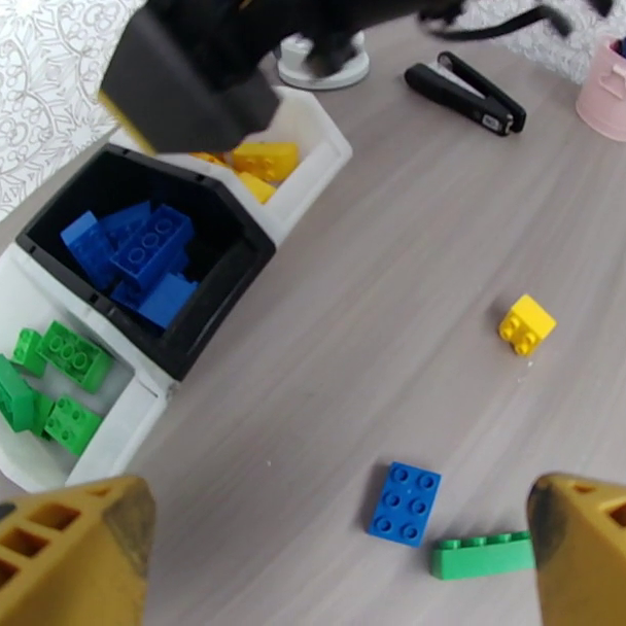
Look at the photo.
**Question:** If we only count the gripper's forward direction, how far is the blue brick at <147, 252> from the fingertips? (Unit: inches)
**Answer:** 8.9 inches

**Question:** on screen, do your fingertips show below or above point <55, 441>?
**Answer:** below

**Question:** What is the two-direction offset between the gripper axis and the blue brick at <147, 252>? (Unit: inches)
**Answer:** 5.5 inches to the left, then 0.9 inches down

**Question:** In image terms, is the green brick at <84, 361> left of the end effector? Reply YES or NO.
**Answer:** YES

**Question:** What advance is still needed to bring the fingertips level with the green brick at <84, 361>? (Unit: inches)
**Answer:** 6.7 inches

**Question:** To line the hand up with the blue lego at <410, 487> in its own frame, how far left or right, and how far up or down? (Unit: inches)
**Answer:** 1.7 inches to the right, then 4.8 inches down

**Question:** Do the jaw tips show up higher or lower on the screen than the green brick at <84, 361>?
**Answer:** lower

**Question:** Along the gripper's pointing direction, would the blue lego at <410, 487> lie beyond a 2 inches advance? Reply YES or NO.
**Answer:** YES

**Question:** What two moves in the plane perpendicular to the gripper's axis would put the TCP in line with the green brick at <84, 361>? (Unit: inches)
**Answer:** 7.4 inches to the left, then 3.4 inches down

